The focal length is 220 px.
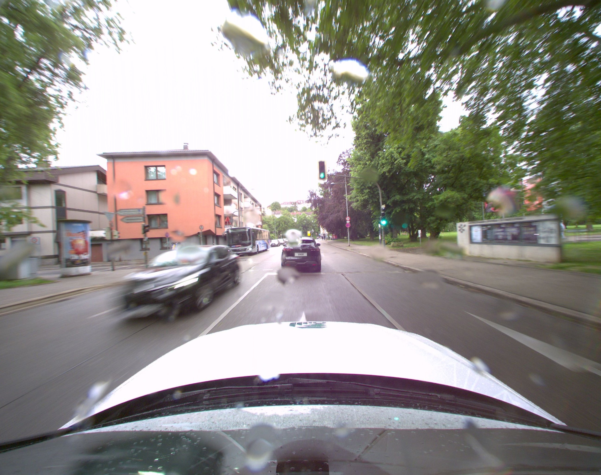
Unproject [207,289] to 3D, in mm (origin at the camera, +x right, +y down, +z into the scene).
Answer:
(-2292, 1246, 5321)

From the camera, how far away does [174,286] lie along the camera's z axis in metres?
4.92

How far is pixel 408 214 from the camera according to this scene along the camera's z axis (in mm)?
24936

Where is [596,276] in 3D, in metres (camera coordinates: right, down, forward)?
(7.85, 1.06, 6.05)

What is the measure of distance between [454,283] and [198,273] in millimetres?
7654

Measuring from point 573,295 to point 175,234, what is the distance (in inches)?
1156

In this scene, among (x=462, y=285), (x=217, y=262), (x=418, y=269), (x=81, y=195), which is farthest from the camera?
(x=81, y=195)

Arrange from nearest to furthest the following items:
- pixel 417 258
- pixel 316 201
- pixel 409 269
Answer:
pixel 409 269 → pixel 417 258 → pixel 316 201

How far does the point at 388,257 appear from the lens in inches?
588

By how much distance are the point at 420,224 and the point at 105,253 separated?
35865mm

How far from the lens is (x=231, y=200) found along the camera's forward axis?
35.8 meters

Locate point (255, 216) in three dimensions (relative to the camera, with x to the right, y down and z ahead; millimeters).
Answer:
(-12626, -5058, 57608)

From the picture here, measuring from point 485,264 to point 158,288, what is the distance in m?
11.5

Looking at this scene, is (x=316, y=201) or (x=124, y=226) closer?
(x=124, y=226)

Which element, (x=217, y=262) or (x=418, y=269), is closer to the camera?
(x=217, y=262)

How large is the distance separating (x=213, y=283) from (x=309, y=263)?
463cm

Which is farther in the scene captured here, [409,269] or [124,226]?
[124,226]

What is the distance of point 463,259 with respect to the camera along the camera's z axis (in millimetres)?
11105

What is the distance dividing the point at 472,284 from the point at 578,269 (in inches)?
123

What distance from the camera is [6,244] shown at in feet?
84.5

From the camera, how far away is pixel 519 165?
10043 mm

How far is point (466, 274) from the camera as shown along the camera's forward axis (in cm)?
779

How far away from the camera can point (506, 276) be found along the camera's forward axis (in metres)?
6.98
